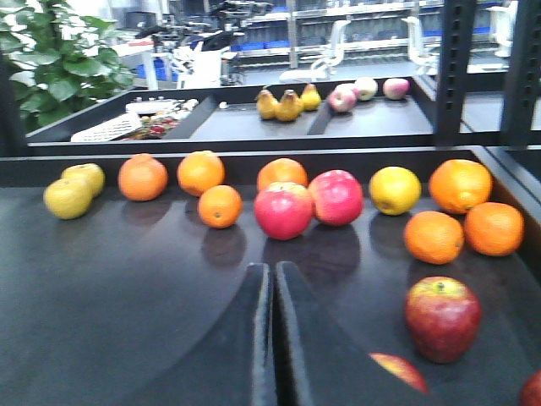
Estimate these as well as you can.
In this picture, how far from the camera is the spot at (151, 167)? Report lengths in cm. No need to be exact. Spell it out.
eighty-six centimetres
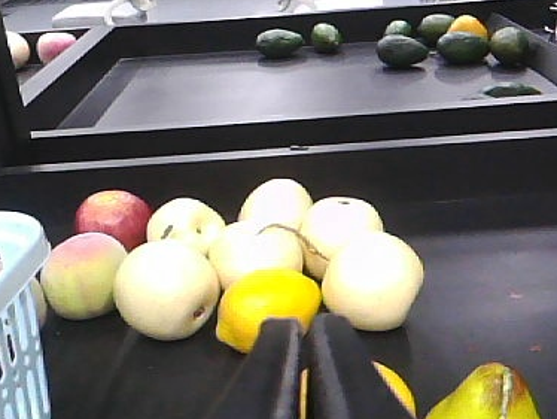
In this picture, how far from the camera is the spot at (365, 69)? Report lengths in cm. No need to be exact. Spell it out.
one hundred thirty-eight centimetres
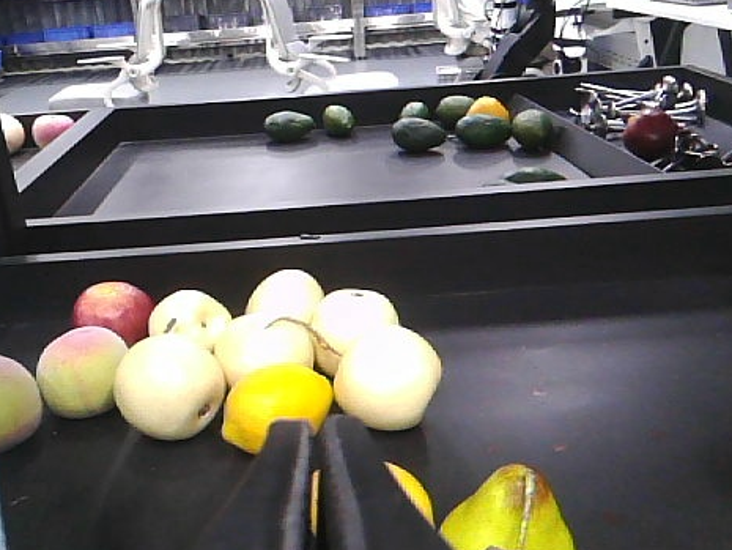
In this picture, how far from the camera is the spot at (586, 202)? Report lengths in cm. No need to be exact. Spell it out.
ninety-four centimetres
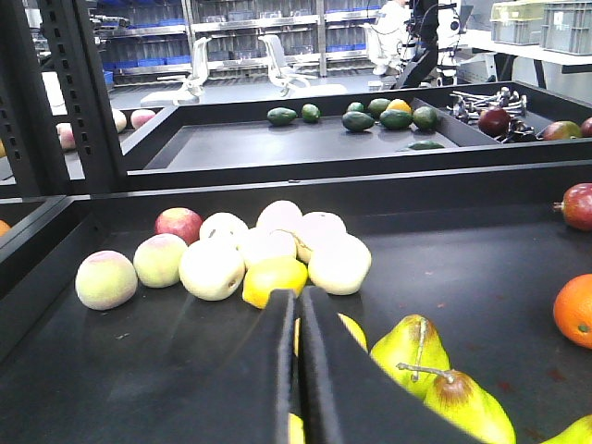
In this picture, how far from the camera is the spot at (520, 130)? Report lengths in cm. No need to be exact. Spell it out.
one hundred seventeen centimetres
